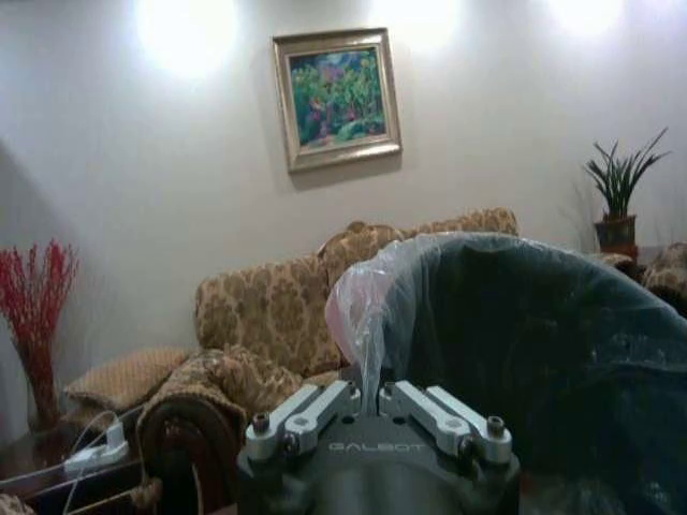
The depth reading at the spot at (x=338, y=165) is 7.7ft.
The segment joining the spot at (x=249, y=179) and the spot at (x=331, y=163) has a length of 1.7ft.
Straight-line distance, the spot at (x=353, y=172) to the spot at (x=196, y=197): 3.3ft.
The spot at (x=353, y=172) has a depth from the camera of 7.7ft.
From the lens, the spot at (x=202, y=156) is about 7.0ft away.
